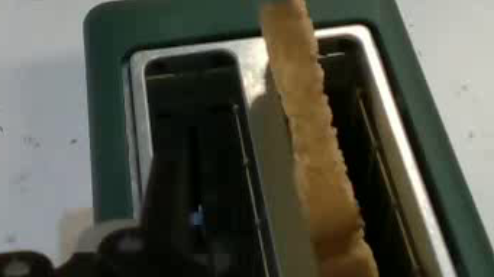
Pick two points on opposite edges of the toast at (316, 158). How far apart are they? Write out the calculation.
True size ≈ 1.4 cm
Edges: (293, 165), (341, 152)
Size in pixels = sqrt((341 - 293)^2 + (165 - 152)^2) = 50 px
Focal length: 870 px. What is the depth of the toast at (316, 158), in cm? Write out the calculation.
Distance from the camera = focal length * true size / size in pixels = 870 * 1.4 / 50 = 24.4 cm
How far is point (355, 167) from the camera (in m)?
0.347
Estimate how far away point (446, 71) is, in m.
0.531
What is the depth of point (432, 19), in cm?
56.1
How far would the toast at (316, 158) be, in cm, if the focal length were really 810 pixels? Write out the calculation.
Distance from the camera = focal length * true size / size in pixels = 810 * 1.4 / 50 = 22.7 cm
